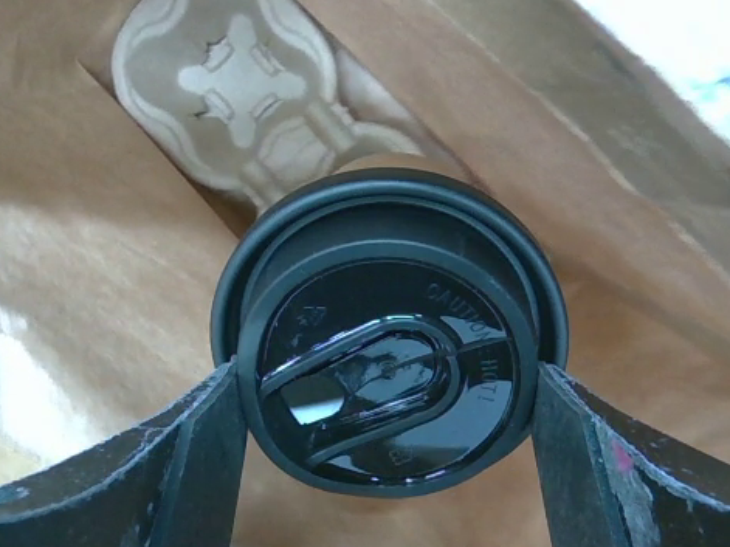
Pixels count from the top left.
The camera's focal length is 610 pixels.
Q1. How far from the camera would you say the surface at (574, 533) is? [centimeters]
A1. About 11 centimeters

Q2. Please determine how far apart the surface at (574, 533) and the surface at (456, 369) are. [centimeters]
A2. About 4 centimeters

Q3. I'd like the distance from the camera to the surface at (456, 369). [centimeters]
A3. About 13 centimeters

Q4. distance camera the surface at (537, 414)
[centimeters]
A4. About 14 centimeters

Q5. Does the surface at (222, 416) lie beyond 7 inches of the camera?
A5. No

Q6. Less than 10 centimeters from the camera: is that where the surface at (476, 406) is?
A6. No

